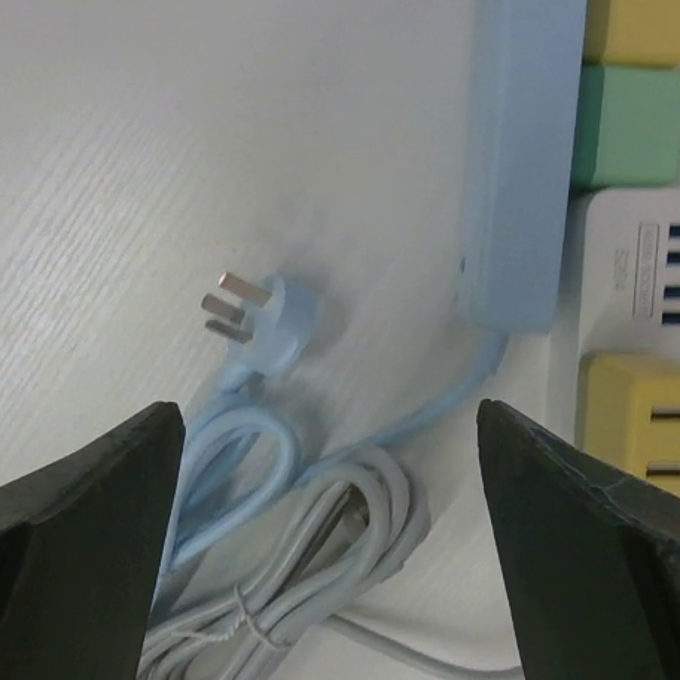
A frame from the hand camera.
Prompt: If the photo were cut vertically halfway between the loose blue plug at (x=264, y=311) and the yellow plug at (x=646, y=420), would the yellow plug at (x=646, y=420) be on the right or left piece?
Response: right

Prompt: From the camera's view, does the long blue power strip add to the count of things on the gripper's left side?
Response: no

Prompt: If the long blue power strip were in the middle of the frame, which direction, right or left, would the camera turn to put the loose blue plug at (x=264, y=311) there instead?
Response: left

